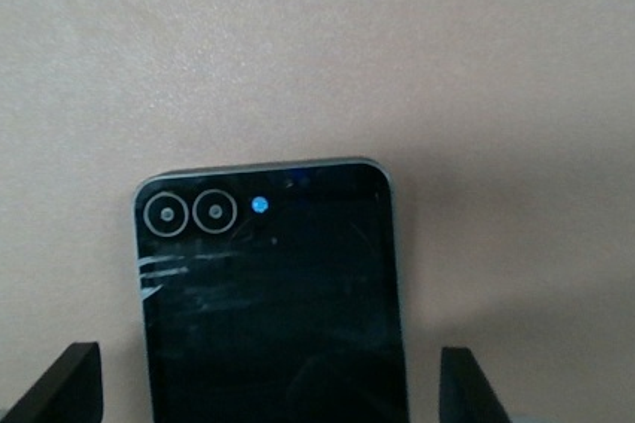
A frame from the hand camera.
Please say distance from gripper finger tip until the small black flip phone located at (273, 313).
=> 0.6in.
